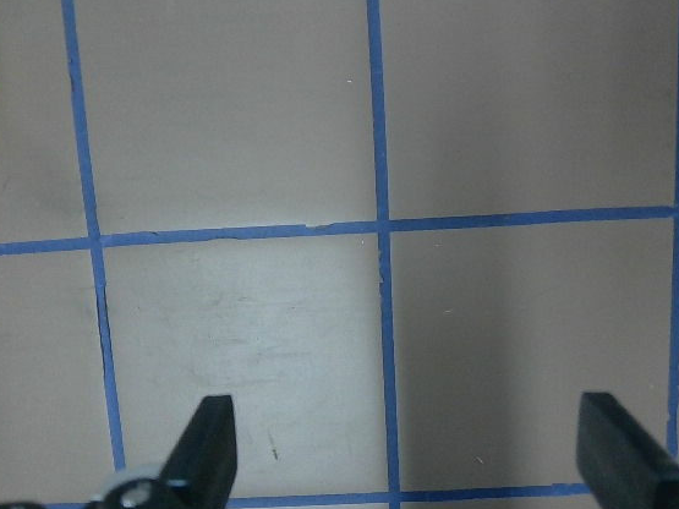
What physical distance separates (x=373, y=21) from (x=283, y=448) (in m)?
0.358

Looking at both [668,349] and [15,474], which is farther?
[15,474]

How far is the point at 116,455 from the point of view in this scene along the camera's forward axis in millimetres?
502

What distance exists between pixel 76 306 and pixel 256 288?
0.152 m

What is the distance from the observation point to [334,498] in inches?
19.51

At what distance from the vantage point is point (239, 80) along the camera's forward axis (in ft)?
1.493

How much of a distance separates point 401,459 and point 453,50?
339 mm

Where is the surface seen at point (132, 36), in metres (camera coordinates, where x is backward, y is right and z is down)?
(-0.456, -0.161, -0.170)

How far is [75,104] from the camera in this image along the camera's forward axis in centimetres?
46.5

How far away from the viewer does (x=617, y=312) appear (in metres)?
0.461

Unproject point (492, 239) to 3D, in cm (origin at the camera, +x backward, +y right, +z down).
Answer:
(-45.9, 12.4, -1.2)

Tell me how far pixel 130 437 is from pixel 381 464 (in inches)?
8.58

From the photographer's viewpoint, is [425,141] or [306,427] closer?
[425,141]

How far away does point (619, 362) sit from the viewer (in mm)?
466

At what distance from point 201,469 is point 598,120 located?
0.426 metres

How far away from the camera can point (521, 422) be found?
18.81 inches

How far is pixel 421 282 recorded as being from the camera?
0.467m

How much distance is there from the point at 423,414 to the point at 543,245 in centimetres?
17.3

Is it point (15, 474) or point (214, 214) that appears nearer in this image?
point (214, 214)

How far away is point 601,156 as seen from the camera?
1.462 feet

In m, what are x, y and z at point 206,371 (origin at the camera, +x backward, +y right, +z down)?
(-0.488, -0.113, 0.099)
